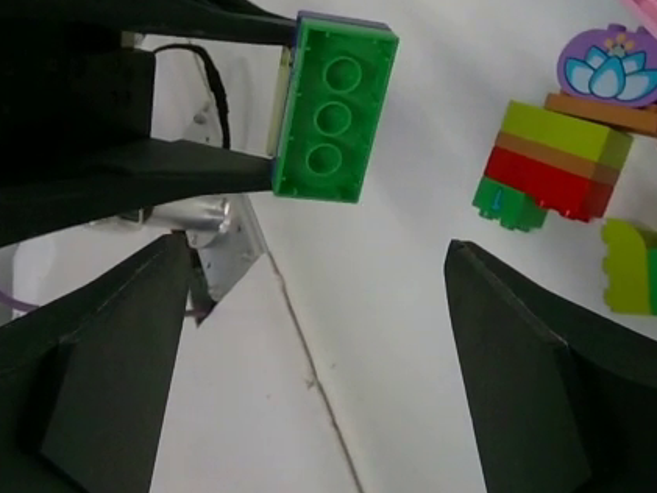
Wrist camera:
For the slowest grab of the green lego at [498, 202], should the gripper parked at the right or left edge of the picture be used?
left
If the gripper and the yellow-green lego at [592, 141] were listed in the camera's left-to-right order, would the yellow-green lego at [592, 141] come last?
yes
Which way should the gripper move sideways to back away from the green lego at [498, 202], left or right, from the camera's view?
left
If the image gets a direction arrow showing which way the gripper must move to reach the yellow-green lego at [592, 141], does it point right or left?
right
If a bug swapped left and right in a detector, which object would it wrongly call the right one, the purple lego at [617, 66] or the green brick at [342, 55]?
the green brick
If you were aiming the camera, would you swing it right or left to put the purple lego at [617, 66] dead centre?
right
